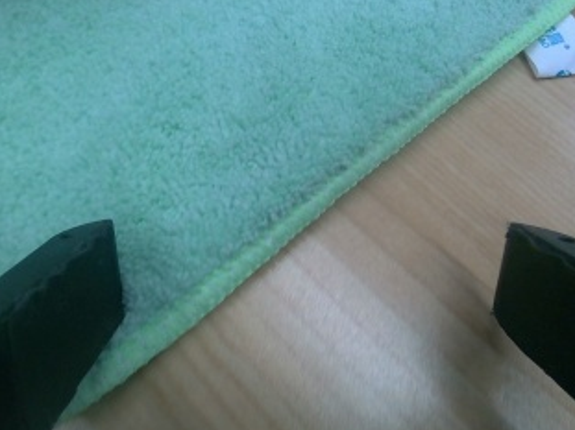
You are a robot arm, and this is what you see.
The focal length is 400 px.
Input: Is the point at (562, 34) or the towel at (185, 131) the nearer one?
Output: The towel at (185, 131)
Input: Given the point at (28, 126) and the white label at (561, 50), return the one farther from the camera.
Output: The white label at (561, 50)
Input: Find the distance between the point at (568, 323) and the camera. In cm, please.
Output: 7.0 cm
Input: What's the 3D distance the white label at (561, 50) to the towel at (185, 131), in cm?
Output: 13.3 cm
Input: quick check: the point at (146, 353) or the point at (518, 104) closer to cam?
Output: The point at (146, 353)
Input: Length of the straight line joining the point at (562, 34) and the point at (146, 353), in cm?
Output: 17.2 cm
